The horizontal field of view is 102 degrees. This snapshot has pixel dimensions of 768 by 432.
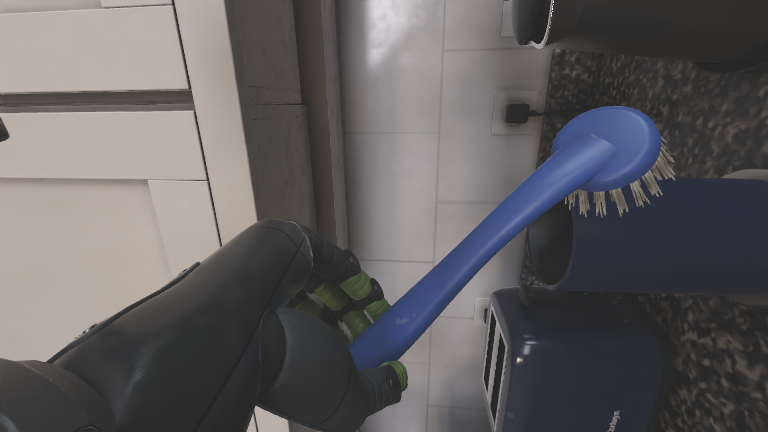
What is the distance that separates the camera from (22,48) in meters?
0.28

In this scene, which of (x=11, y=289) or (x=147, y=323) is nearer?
(x=147, y=323)

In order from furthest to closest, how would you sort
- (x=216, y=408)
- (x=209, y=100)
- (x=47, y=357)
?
(x=47, y=357) → (x=209, y=100) → (x=216, y=408)

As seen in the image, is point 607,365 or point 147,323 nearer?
point 147,323

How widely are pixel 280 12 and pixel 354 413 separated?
52.0cm

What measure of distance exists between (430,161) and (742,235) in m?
0.48

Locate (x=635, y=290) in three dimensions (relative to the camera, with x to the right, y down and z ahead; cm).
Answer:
(21.5, 6.4, 26.9)

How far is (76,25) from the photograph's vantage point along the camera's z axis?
274 millimetres

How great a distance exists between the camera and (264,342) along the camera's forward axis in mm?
87

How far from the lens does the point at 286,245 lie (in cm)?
11.9

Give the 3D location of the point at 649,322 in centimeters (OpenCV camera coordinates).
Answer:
(34.9, 14.0, 41.4)

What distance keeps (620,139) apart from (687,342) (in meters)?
0.39

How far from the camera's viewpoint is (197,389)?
65 millimetres

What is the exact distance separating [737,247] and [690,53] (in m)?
0.18

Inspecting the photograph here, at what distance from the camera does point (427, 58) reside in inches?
23.90

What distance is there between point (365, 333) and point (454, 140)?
542 millimetres

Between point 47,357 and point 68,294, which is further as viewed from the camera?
point 47,357

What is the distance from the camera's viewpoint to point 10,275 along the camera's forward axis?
0.39 meters

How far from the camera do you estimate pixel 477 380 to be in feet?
2.77

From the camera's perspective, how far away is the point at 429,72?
614 mm

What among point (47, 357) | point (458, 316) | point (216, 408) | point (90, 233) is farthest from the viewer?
point (458, 316)

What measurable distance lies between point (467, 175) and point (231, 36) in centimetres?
51.3

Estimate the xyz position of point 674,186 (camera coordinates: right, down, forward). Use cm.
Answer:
(23.8, -2.4, 25.8)
